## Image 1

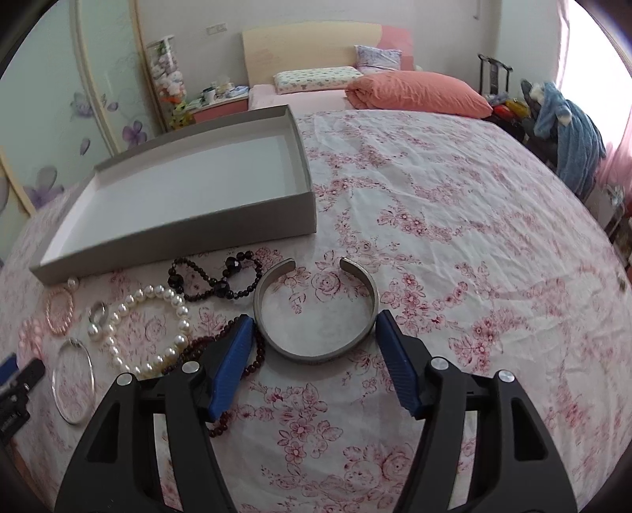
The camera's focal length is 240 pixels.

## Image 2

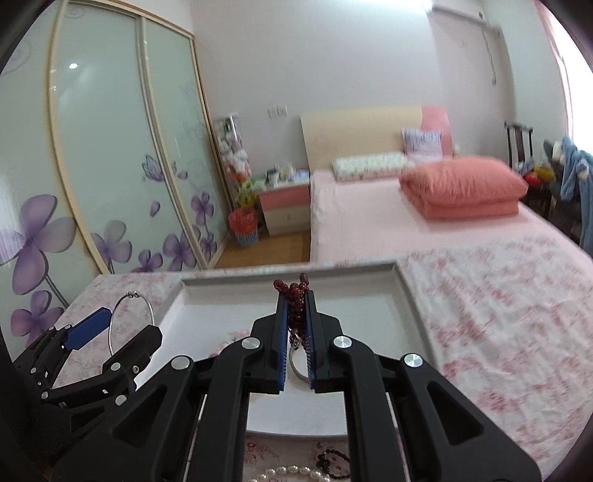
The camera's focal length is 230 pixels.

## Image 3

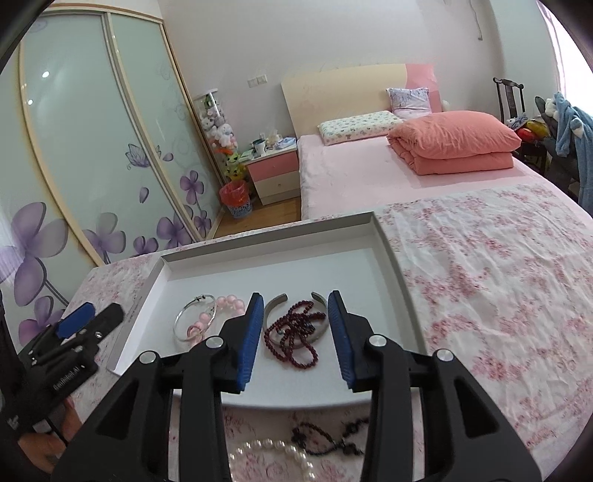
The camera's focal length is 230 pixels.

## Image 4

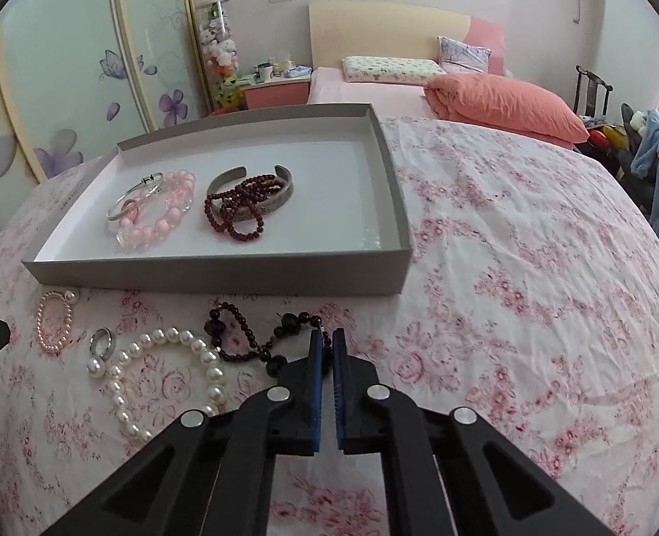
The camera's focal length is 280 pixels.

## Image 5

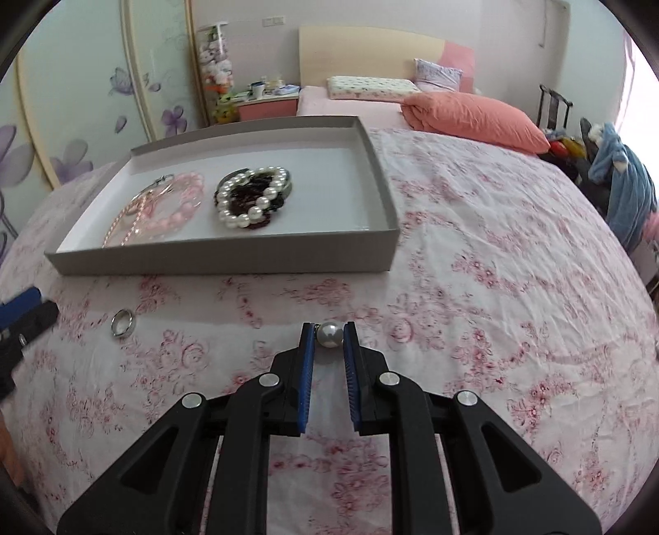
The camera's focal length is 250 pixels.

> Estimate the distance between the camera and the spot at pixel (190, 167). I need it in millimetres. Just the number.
257
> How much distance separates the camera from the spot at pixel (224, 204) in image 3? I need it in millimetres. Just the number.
2239
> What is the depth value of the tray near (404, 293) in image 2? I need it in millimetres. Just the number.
245
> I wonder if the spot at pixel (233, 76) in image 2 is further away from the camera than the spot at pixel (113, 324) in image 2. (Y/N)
Y.
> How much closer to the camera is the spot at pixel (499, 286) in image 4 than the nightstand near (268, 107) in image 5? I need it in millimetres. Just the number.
1430
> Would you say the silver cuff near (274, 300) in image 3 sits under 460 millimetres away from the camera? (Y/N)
Y.
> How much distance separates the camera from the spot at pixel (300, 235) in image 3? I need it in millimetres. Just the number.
292
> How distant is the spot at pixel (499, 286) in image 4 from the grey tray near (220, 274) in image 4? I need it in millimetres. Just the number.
156
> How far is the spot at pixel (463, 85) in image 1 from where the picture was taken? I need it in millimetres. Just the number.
875
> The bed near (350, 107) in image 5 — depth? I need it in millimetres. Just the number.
1299
